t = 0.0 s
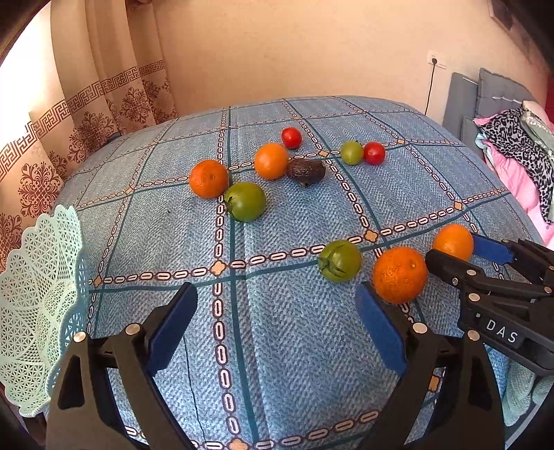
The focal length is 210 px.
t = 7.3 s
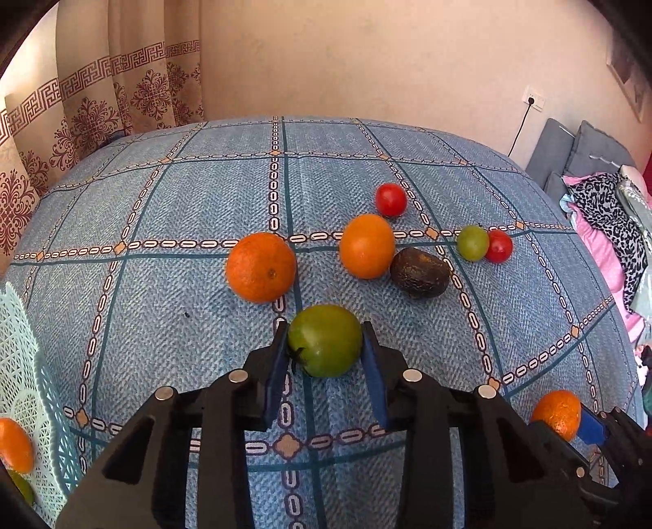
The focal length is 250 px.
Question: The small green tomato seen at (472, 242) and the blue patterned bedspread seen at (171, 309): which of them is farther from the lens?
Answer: The small green tomato

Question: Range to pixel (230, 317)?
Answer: 13.3 centimetres

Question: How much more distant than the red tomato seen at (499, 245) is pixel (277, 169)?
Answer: 5.6 centimetres

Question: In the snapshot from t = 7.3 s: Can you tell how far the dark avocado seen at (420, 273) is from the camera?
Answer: 13.5 centimetres

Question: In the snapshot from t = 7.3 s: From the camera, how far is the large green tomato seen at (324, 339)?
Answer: 10.0 centimetres

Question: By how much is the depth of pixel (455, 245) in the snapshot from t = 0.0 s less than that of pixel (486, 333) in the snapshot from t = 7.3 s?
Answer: 2.2 centimetres

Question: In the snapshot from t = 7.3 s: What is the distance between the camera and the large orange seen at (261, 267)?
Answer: 12.1 centimetres

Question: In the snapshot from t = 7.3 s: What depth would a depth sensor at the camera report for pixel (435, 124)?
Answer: 88.8 centimetres

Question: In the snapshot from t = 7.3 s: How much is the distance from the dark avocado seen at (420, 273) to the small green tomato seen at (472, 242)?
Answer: 7.1 centimetres

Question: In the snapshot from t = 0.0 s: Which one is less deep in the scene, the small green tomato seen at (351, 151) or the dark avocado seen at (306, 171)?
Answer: The dark avocado

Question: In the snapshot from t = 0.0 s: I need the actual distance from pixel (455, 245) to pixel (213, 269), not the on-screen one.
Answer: 18.6 centimetres

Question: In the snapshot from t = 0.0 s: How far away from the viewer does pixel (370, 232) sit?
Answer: 16.6 centimetres

